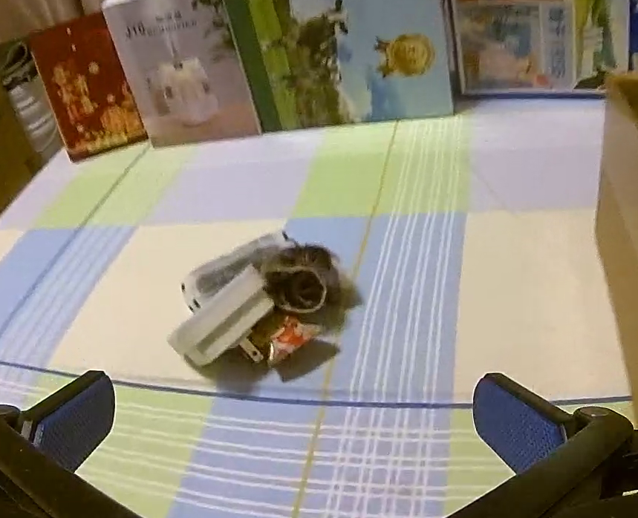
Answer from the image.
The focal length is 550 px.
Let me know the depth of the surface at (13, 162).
126.6 centimeters
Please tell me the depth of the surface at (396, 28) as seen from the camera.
48.7 centimeters
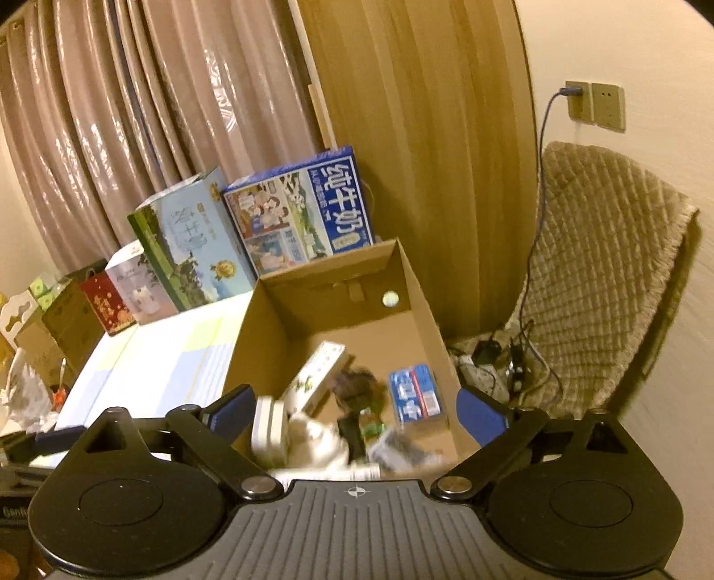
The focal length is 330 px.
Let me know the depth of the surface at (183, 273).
66.7 centimeters
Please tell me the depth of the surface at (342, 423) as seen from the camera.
37.9 centimeters
